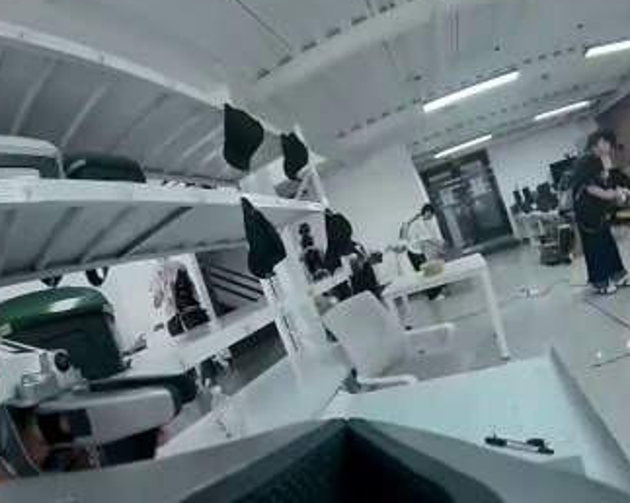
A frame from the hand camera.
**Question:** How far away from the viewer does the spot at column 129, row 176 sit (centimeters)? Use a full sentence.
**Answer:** From the viewpoint of this photo, the spot at column 129, row 176 is 91.1 cm away.

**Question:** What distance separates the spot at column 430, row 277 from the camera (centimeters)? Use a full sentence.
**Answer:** Looking through the camera, the spot at column 430, row 277 is about 210.4 cm away.

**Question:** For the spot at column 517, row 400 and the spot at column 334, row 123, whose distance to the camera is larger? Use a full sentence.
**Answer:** In terms of distance to the camera, between the spot at column 517, row 400 and the spot at column 334, row 123 the larger belongs to the spot at column 334, row 123.

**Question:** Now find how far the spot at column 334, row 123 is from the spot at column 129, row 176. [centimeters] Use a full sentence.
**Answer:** The straight-line distance between the spot at column 129, row 176 and the spot at column 334, row 123 is 348.9 cm.

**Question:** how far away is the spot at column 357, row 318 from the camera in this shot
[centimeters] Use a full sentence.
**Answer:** Relative to the camera, the spot at column 357, row 318 sits at a depth of 147.2 cm.

